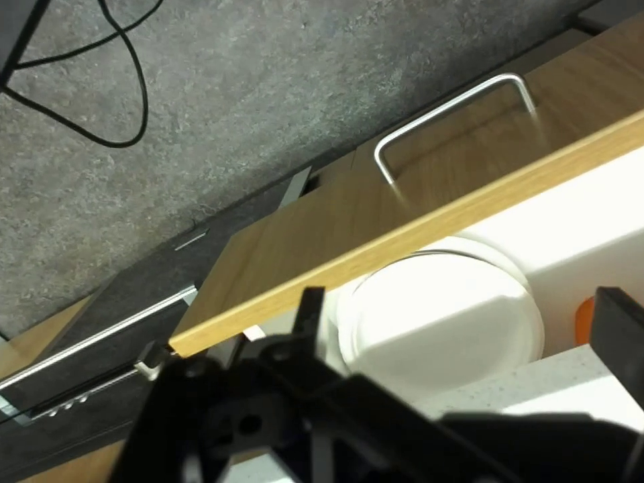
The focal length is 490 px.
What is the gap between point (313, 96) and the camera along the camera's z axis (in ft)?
3.62

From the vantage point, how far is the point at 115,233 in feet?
4.43

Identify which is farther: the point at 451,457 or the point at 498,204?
the point at 498,204

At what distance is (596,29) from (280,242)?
0.68 meters

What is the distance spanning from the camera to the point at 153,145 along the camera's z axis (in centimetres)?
121.1

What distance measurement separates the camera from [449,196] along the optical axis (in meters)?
0.28

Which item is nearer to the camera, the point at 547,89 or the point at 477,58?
the point at 547,89

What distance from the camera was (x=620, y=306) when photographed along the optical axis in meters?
0.13

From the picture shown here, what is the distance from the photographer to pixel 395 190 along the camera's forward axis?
0.33 metres

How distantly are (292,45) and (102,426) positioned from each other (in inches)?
31.44

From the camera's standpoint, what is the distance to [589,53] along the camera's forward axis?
315mm

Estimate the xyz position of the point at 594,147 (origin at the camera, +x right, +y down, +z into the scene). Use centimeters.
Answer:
(14.0, -4.8, 24.2)

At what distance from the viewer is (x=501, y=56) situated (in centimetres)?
100.7

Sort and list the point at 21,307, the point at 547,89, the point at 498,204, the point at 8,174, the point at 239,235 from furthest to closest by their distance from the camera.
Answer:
the point at 21,307 > the point at 8,174 > the point at 239,235 > the point at 547,89 > the point at 498,204

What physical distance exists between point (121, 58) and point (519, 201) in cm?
108.5

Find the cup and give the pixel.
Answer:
(583, 323)

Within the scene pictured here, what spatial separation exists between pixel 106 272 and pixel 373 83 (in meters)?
0.90

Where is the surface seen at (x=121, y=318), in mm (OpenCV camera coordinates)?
(-301, 116, 768)
